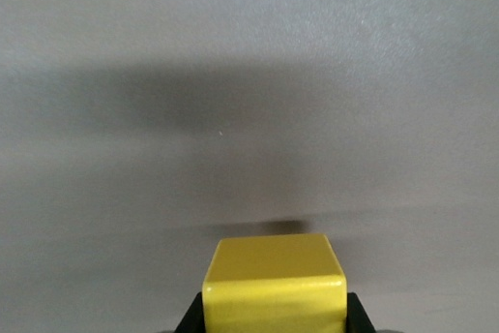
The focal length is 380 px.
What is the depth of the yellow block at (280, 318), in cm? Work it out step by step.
Physical span ≈ 4.8 cm
Opposite edges: (205, 318), (344, 318)
Apparent span = 344 − 205 = 139 px
Depth = focal length × physical span ÷ apparent span = 380 × 4.8 ÷ 139 = 13.1 cm
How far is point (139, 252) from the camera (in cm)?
19.1
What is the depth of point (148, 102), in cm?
17.1
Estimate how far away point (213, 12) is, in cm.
16.2
